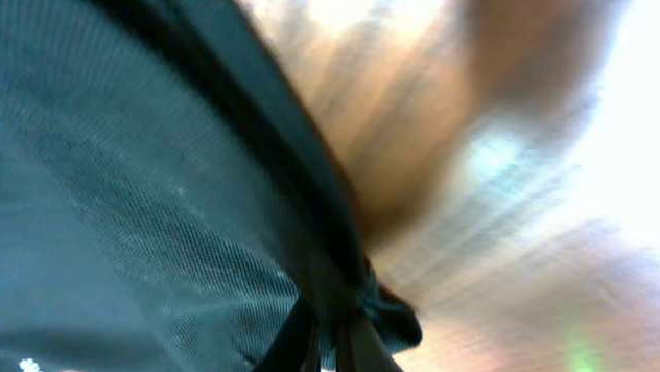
(1) Taking the spot at pixel (x=85, y=111) as the reference, how far behind it is the spot at pixel (x=210, y=308) in depth in cm? Roughly is fine. Leave out the unit.
Solution: 4
(2) Tell me the distance from the viewpoint to the spot at pixel (x=245, y=125). Use cm. Roughly is fine. Leave out the unit.
Solution: 7
(3) Tell me the distance between the spot at pixel (x=543, y=325) and the spot at pixel (x=56, y=36). Use cm. Roughly is fine. Leave out the unit.
Solution: 13
(4) Depth reading at the spot at pixel (x=543, y=325) in cm? Roughly is fine. Leave out the unit.
Solution: 9
(5) What's the distance to the spot at pixel (x=86, y=184) from the camera position in cm? Roughly is fine. Leave out the unit.
Solution: 9
(6) Where along the depth axis is the spot at pixel (x=56, y=36), counting from the camera in cm? Roughly is fine. Leave out the unit.
Solution: 6
